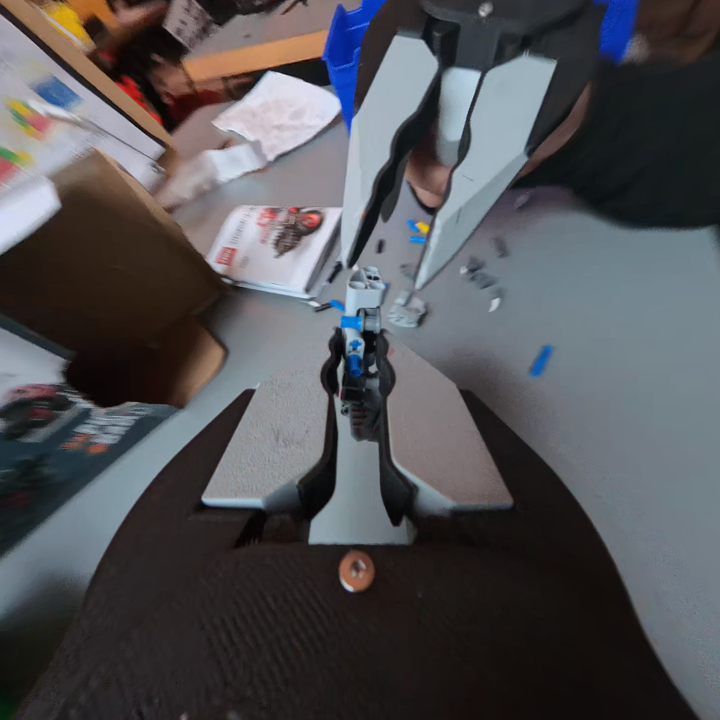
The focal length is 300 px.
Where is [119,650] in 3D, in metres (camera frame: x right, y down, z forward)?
(-0.033, 0.040, 0.042)

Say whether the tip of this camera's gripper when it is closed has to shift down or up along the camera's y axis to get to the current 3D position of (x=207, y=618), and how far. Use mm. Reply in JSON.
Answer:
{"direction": "down", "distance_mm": 53}

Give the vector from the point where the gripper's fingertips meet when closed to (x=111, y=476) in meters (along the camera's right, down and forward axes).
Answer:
(-0.193, 0.105, 0.082)

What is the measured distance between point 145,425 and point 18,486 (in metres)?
0.074

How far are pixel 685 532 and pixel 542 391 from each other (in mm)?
88

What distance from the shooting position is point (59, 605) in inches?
7.68

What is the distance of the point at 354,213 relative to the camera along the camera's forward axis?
12.5cm

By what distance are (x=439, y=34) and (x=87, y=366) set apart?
340 mm

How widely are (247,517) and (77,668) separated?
28 millimetres

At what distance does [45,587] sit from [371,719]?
0.955 ft

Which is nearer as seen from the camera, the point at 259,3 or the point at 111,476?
the point at 111,476

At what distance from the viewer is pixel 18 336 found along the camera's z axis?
0.507 ft

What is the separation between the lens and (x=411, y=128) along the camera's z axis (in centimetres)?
12.9

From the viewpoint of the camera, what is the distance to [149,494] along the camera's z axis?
65 millimetres

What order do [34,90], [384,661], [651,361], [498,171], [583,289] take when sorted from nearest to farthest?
[384,661] < [498,171] < [651,361] < [583,289] < [34,90]

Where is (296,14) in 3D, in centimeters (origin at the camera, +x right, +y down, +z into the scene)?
(-12.2, -66.2, 58.0)

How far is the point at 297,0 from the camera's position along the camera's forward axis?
2.075ft

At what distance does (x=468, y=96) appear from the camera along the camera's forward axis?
0.143 metres

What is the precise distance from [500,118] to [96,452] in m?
0.312

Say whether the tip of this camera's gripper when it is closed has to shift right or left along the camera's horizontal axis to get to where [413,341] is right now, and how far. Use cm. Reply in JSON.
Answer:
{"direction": "right", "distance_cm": 4.2}

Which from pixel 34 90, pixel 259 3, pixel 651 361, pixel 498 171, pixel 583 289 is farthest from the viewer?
pixel 259 3

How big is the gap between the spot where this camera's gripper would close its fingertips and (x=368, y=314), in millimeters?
31

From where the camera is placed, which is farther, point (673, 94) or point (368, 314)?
point (673, 94)

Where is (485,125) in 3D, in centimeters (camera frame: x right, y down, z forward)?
(4.9, -9.2, 11.9)

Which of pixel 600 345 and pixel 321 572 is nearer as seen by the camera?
pixel 321 572

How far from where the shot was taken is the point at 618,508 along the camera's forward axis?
6.09 inches

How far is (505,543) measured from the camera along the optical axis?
0.057m
